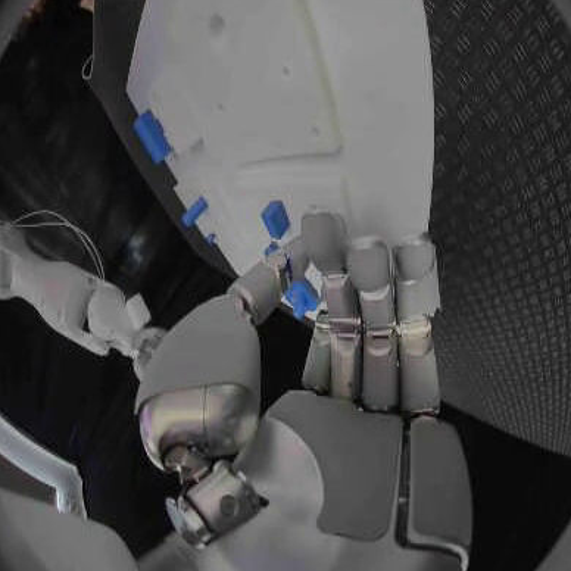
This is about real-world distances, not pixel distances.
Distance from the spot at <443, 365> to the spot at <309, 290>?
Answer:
17.0 cm
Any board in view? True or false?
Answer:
true
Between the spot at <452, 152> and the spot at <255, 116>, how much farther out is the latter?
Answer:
4.9 cm
